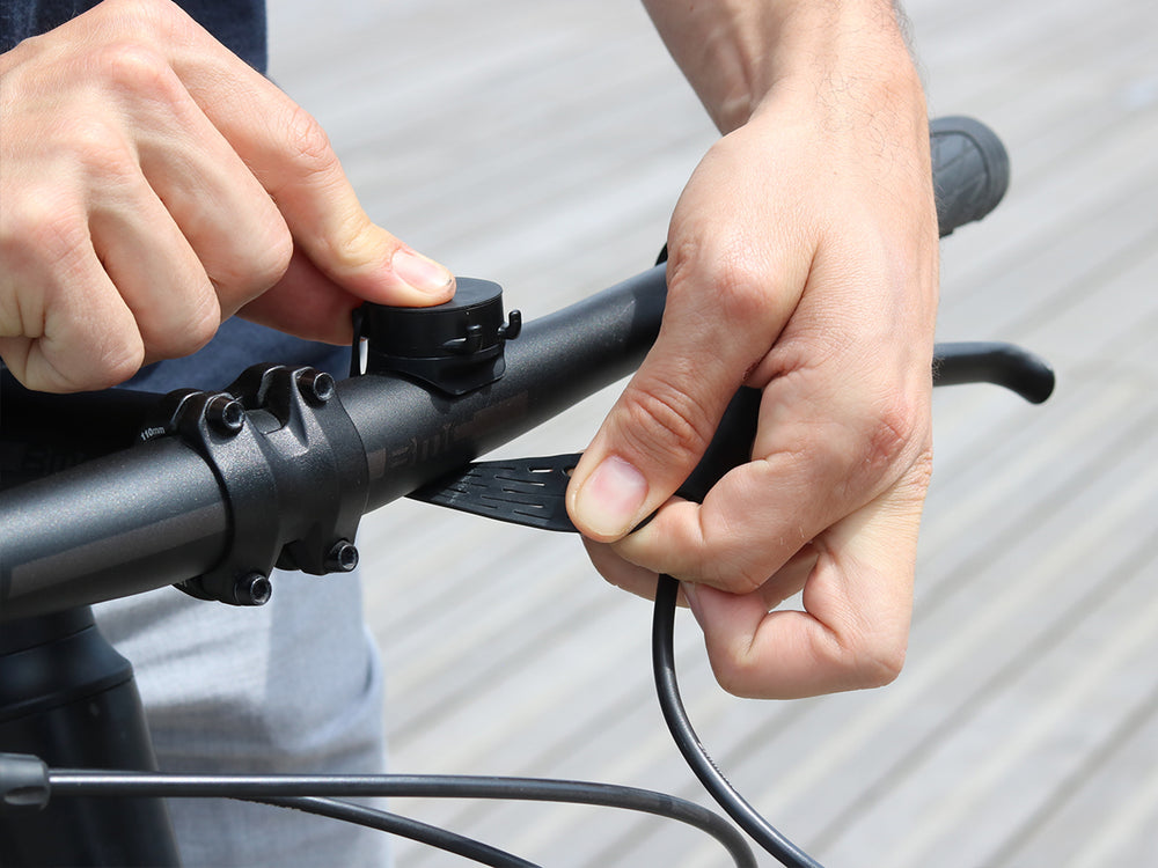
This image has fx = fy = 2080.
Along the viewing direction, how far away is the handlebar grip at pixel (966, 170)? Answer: 62.5 centimetres.
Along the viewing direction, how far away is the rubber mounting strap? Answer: 51.2 centimetres.
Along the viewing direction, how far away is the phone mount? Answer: 49.5 centimetres.
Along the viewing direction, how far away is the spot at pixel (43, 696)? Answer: 48.3 centimetres.
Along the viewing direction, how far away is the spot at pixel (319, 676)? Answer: 76.6 centimetres.
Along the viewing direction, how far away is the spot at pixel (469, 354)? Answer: 49.7 centimetres.
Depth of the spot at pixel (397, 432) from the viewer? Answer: 48.3 centimetres.
